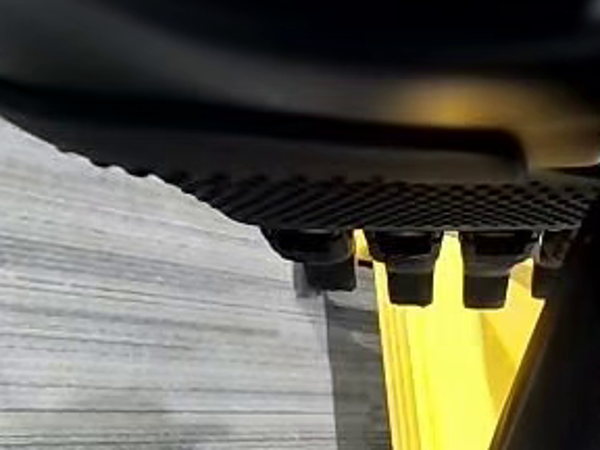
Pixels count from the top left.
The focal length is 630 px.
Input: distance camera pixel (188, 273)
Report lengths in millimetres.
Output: 728mm.
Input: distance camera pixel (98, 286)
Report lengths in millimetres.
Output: 687mm.
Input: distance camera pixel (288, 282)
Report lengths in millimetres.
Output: 772mm.
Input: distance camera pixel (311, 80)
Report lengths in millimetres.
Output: 58mm.
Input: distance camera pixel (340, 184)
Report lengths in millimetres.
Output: 80mm.
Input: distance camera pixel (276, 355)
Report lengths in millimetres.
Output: 723mm.
